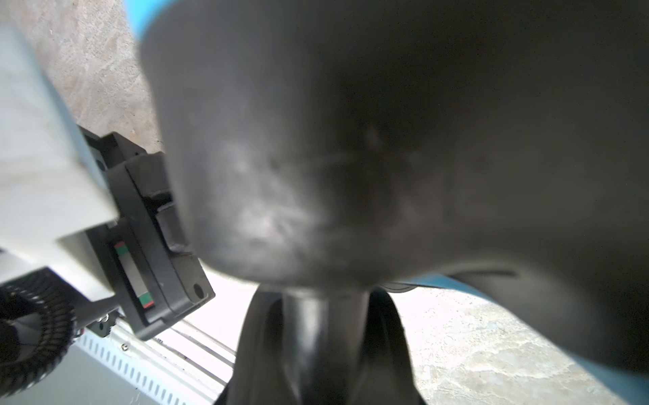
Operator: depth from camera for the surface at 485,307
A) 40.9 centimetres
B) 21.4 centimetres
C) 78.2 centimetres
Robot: B) 21.4 centimetres
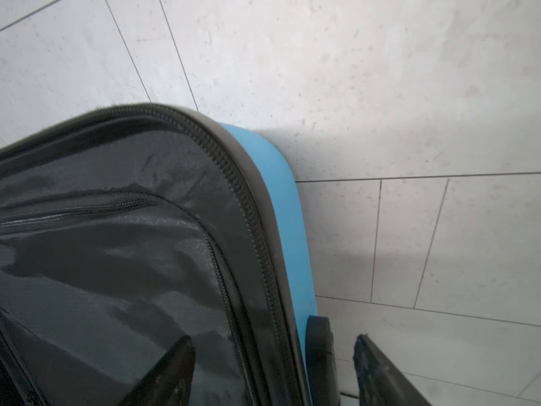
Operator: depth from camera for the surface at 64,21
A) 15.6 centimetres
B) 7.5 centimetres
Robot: A) 15.6 centimetres
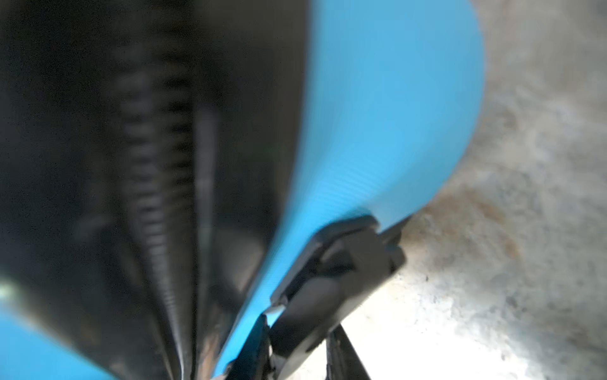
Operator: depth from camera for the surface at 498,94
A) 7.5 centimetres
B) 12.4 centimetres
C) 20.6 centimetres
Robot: A) 7.5 centimetres
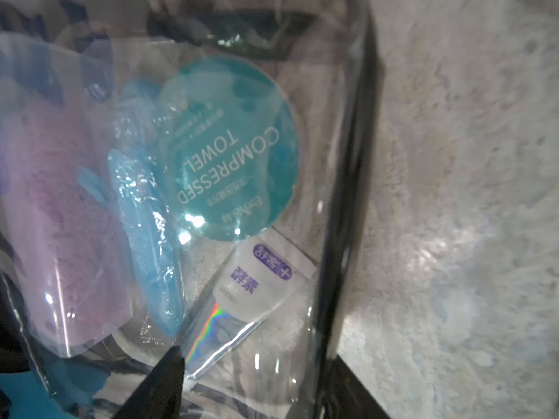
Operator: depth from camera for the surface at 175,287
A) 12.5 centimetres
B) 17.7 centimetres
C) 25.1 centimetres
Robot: A) 12.5 centimetres
